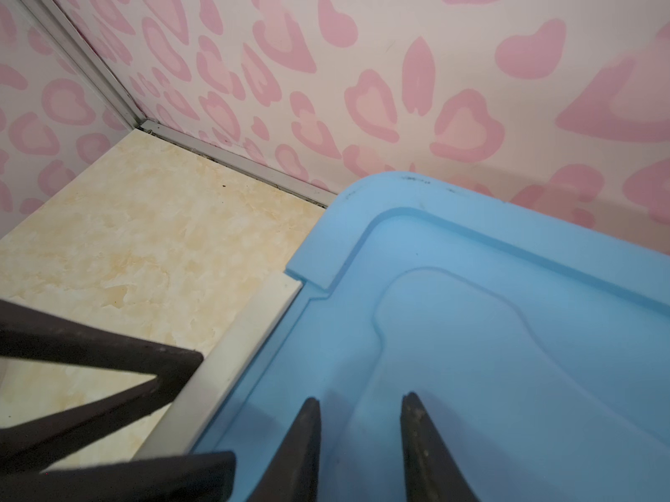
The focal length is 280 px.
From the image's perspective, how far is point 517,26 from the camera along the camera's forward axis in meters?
0.159

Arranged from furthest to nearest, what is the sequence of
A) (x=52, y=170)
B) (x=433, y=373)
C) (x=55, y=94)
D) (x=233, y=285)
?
(x=52, y=170), (x=55, y=94), (x=233, y=285), (x=433, y=373)

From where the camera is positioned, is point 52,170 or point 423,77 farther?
point 52,170

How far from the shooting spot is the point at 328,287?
0.115 metres

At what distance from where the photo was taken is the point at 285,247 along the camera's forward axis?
1.167 feet

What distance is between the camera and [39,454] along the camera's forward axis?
0.315 feet

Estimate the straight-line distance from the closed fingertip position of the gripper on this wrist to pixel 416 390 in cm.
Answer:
2.2

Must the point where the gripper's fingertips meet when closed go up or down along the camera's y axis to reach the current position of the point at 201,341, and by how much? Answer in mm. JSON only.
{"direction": "down", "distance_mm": 41}

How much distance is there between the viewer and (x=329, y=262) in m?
0.120

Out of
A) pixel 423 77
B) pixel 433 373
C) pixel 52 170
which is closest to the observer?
pixel 433 373

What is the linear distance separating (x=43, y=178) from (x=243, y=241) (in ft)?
1.493

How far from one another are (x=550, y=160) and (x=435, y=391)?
20.0 centimetres

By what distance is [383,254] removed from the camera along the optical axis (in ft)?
0.394

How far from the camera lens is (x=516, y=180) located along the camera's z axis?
9.00 inches

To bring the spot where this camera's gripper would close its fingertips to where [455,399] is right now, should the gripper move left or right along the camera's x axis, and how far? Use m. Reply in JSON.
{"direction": "right", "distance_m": 0.034}

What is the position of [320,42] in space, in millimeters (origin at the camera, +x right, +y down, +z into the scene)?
(-11, -169, 245)

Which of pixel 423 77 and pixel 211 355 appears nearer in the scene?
pixel 211 355

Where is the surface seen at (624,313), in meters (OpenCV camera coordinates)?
(0.104, 0.021, 0.092)

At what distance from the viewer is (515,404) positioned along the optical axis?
88 mm

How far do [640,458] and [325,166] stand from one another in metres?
0.355

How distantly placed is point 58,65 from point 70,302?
395 millimetres

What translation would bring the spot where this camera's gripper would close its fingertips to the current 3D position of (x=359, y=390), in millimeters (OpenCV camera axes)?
(2, -4, 6)

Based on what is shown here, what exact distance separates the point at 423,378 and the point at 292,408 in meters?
0.048

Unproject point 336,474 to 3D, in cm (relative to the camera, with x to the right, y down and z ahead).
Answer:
(0.1, 6.8, 9.2)

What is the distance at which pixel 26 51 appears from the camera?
48.0 cm

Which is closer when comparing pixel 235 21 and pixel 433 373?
pixel 433 373

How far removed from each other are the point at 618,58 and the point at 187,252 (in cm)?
43.5
